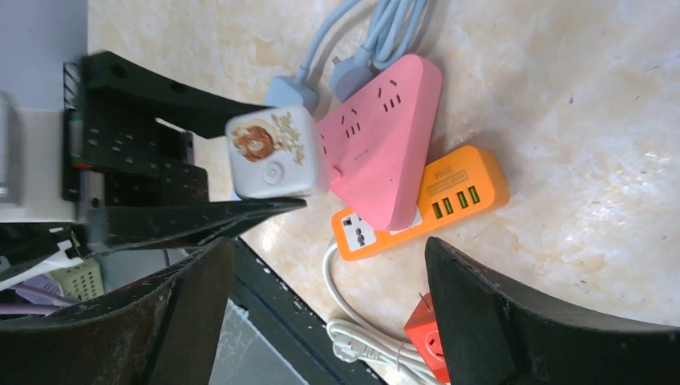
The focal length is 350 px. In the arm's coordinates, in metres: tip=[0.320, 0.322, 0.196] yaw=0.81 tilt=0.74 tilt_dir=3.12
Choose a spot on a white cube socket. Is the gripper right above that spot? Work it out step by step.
White cube socket: at (277, 158)
Spot straight below the gripper: (435, 165)
Offset right in the image ~ -0.073 m
Offset up in the image ~ 0.016 m
Image right, in the arm's axes = (cos(yaw), sin(yaw)) = (cos(0.81), sin(0.81)) = (0.689, 0.724)
Image up, in the arm's axes = (-sin(yaw), cos(yaw)) = (-0.724, 0.689)
Move = offset right * image right + offset up * image up = -0.073 * (0.689, 0.724) + 0.016 * (-0.724, 0.689) = (-0.062, -0.042) m
New position = tip + move = (0.320, 0.322) + (-0.062, -0.042) = (0.258, 0.280) m
Length of the move = sqrt((-0.062)**2 + (-0.042)**2) = 0.075 m
Lined up (within 0.02 m)? 0.075 >= 0.02, so no
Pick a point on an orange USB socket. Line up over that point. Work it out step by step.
Orange USB socket: at (463, 186)
Spot straight below the gripper: (435, 165)
Offset right in the image ~ 0.025 m
Offset up in the image ~ -0.011 m
Image right, in the arm's axes = (cos(yaw), sin(yaw)) = (cos(0.81), sin(0.81)) = (0.689, 0.724)
Image up, in the arm's axes = (-sin(yaw), cos(yaw)) = (-0.724, 0.689)
Move = offset right * image right + offset up * image up = 0.025 * (0.689, 0.724) + (-0.011) * (-0.724, 0.689) = (0.025, 0.011) m
New position = tip + move = (0.320, 0.322) + (0.025, 0.011) = (0.345, 0.333) m
Length of the move = sqrt(0.025**2 + 0.011**2) = 0.027 m
Lined up already (within 0.02 m)? 0.027 >= 0.02, so no
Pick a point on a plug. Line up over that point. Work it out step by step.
Plug: at (289, 92)
Spot straight below the gripper: (435, 165)
Offset right in the image ~ -0.145 m
Offset up in the image ~ 0.049 m
Image right, in the arm's axes = (cos(yaw), sin(yaw)) = (cos(0.81), sin(0.81)) = (0.689, 0.724)
Image up, in the arm's axes = (-sin(yaw), cos(yaw)) = (-0.724, 0.689)
Move = offset right * image right + offset up * image up = -0.145 * (0.689, 0.724) + 0.049 * (-0.724, 0.689) = (-0.135, -0.071) m
New position = tip + move = (0.320, 0.322) + (-0.135, -0.071) = (0.185, 0.251) m
Length of the move = sqrt((-0.135)**2 + (-0.071)**2) = 0.153 m
Lined up already (within 0.02 m)? 0.153 >= 0.02, so no
